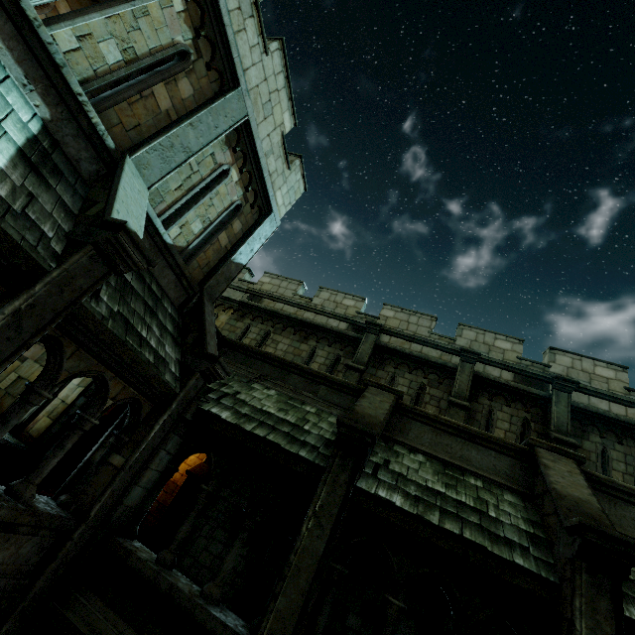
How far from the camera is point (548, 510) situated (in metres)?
5.27

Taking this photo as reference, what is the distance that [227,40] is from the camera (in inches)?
255

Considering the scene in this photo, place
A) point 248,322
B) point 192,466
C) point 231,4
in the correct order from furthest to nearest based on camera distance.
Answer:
1. point 248,322
2. point 192,466
3. point 231,4

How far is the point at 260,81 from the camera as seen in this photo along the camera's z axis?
7.67 metres

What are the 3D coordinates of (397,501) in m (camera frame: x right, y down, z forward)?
(1.31, 3.02, 5.21)

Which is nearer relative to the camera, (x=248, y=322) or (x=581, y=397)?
(x=581, y=397)

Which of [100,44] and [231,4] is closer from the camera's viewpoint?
[100,44]

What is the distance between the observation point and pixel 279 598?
171 inches

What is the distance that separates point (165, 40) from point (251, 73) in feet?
7.27

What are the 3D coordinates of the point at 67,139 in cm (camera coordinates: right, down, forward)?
(-369, -264, 470)

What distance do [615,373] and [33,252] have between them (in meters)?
14.7

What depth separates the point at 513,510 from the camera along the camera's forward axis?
5531 millimetres

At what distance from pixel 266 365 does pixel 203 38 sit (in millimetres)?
7269

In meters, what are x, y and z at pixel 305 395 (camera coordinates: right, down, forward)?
(-0.30, 1.90, 7.76)

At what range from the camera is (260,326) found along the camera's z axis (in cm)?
1364

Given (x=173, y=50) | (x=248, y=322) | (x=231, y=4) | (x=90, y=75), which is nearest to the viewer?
(x=90, y=75)

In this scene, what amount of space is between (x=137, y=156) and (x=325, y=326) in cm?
877

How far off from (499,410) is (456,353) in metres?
2.22

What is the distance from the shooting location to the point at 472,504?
5.49 m

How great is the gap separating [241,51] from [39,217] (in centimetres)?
584

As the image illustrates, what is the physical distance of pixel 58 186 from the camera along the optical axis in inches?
165

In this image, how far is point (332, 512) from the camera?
4.90 m

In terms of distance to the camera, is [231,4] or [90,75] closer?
[90,75]
